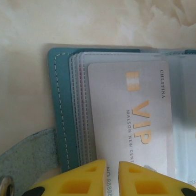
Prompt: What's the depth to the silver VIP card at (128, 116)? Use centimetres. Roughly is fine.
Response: 10 centimetres

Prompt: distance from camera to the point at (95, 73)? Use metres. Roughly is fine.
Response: 0.10 metres

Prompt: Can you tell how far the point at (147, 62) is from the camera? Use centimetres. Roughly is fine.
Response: 11 centimetres

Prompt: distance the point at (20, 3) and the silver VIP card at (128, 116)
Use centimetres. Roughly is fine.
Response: 8 centimetres

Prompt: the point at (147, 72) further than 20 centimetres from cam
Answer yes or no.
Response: no

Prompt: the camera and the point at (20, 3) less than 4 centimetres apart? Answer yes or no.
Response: no

